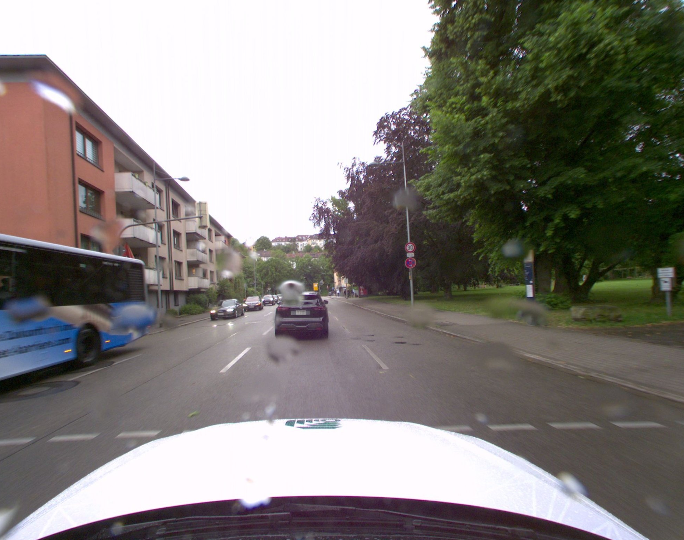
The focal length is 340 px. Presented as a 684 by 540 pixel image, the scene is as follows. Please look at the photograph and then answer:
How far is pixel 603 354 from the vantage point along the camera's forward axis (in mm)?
7555

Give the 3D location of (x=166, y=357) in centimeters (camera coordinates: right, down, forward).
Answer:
(-470, 229, 839)

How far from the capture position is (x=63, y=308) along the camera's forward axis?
22.9 ft

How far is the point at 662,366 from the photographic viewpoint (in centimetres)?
636

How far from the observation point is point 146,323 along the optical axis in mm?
10594

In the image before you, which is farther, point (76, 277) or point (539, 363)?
point (76, 277)

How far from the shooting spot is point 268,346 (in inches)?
376

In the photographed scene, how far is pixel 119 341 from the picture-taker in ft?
29.4

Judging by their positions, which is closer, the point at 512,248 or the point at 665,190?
the point at 665,190

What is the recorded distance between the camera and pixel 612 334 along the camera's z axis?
9500mm

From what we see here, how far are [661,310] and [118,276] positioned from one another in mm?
18165

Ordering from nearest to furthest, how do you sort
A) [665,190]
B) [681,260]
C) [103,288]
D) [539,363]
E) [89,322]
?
1. [539,363]
2. [89,322]
3. [103,288]
4. [665,190]
5. [681,260]

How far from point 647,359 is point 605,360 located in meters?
0.74

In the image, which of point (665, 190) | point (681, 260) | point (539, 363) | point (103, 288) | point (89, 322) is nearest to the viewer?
point (539, 363)

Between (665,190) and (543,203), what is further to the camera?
(543,203)

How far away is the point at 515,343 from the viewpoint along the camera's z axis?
907cm

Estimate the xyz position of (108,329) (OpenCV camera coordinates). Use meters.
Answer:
(-6.39, 1.61, 8.52)

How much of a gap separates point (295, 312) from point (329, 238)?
3568 centimetres

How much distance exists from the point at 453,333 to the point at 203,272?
29449 mm

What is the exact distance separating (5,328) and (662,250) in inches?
827

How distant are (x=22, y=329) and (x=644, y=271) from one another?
20848 millimetres

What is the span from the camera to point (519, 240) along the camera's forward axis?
628 inches

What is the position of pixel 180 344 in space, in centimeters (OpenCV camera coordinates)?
(-553, 249, 1081)
